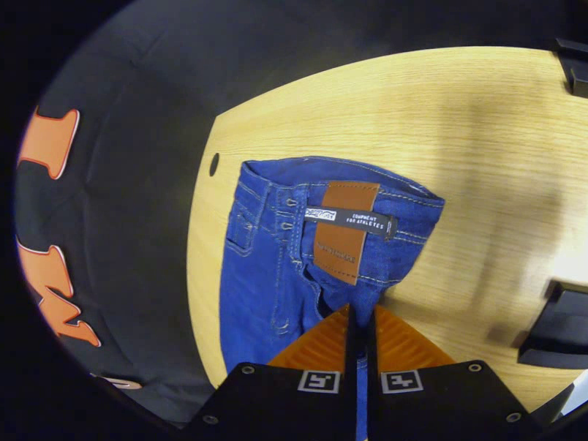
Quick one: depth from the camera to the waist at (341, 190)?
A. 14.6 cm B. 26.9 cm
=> A
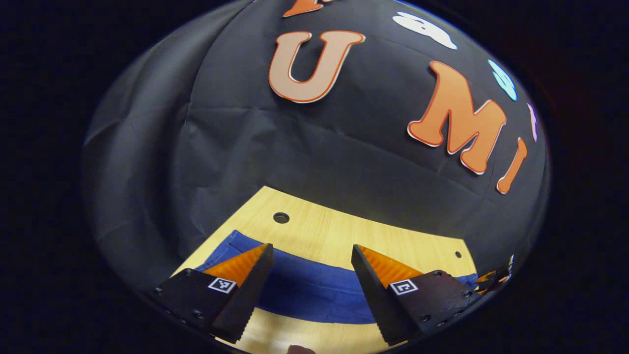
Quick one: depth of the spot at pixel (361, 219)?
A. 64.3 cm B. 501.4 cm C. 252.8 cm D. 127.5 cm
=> A
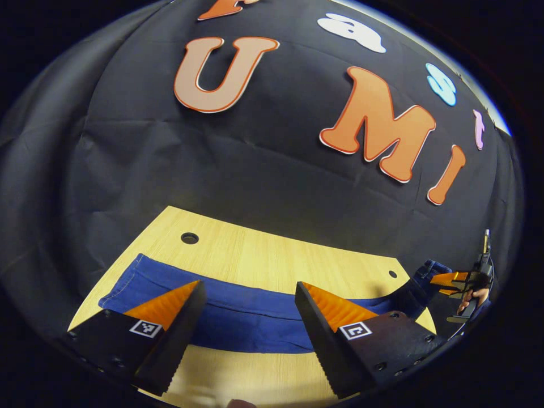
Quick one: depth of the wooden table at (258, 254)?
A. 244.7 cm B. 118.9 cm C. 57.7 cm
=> C
